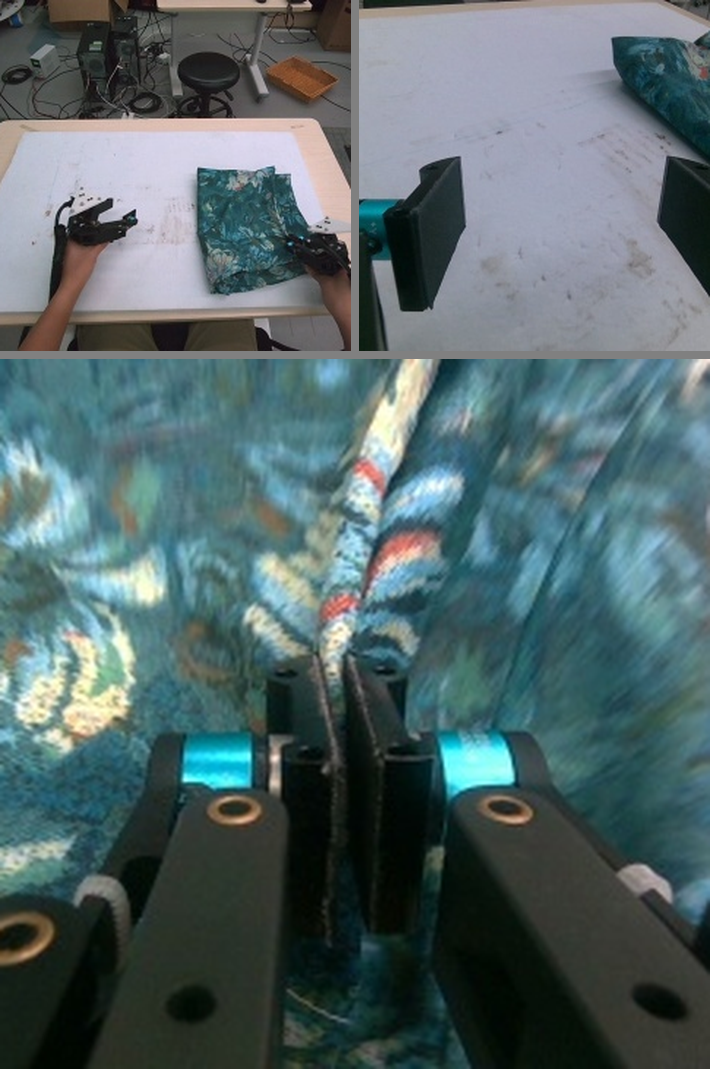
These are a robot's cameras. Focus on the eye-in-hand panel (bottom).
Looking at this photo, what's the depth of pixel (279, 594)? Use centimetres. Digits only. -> 13.6
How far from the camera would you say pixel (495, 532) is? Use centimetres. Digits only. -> 14.6
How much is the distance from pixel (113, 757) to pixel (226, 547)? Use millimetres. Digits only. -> 62
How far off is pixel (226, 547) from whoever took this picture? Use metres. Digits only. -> 0.145
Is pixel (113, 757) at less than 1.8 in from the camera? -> no
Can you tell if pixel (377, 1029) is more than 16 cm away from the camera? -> no
